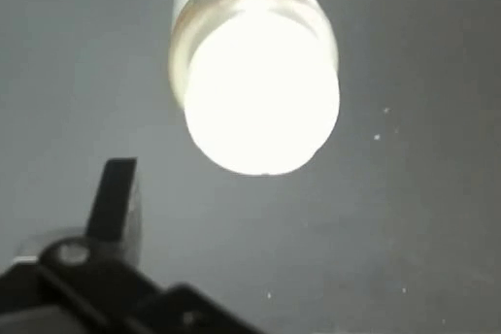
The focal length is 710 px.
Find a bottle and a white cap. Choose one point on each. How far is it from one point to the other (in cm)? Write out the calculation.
Bottle: pixel (252, 45), depth: about 17.9 cm
White cap: pixel (261, 100), depth: about 18.3 cm
Offset in the image plane: about 1.4 cm
Depth offset = 18.3 - 17.9 = 0.4 cm
Distance = sqrt(offset in the image plane^2 + depth offset^2) = sqrt(1.4^2 + 0.4^2) = 1.5 cm
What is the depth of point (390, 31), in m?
0.290
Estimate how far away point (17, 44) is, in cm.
29.0
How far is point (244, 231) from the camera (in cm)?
33.0
